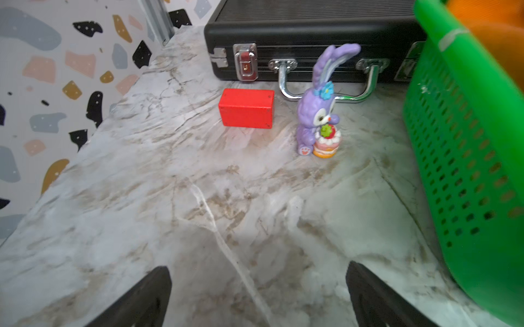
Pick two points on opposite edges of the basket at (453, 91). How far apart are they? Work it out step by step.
Physical span ≈ 14.2 cm
Edge pixels: (463, 26), (463, 289)
Apparent span = 289 − 26 = 263 px
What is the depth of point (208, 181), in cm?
18.6
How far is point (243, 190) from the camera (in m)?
0.177
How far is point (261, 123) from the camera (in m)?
0.210
